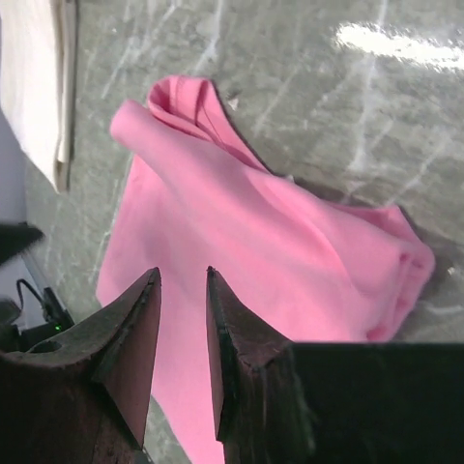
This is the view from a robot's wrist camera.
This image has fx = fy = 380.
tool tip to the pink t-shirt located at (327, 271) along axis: 0.5 in.
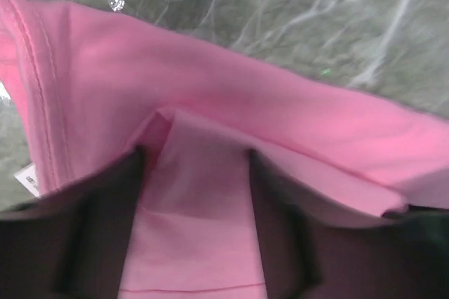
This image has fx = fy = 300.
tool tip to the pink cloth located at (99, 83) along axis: 0.4 in.
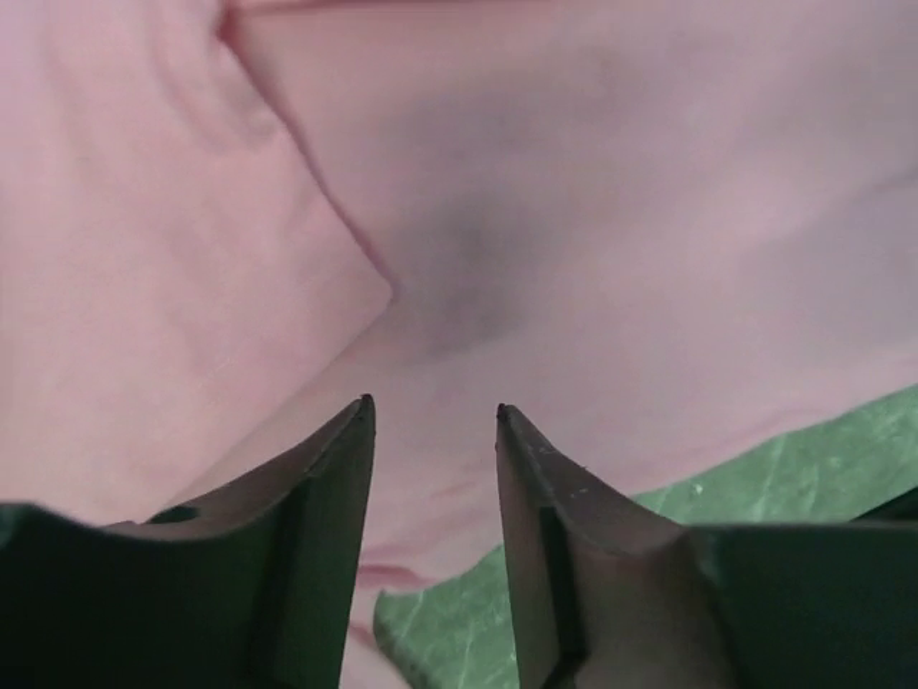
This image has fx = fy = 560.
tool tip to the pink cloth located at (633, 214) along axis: 3.7 in.
